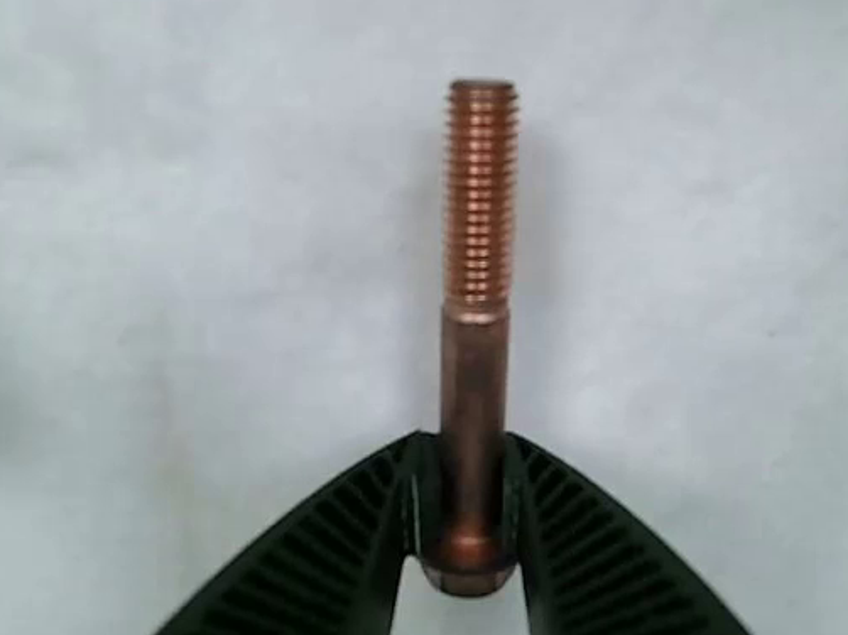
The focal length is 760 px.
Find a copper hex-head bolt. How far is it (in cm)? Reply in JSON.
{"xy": [470, 561], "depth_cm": 12.3}
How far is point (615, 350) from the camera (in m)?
0.154
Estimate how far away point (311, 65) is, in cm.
13.6
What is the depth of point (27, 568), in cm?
17.3
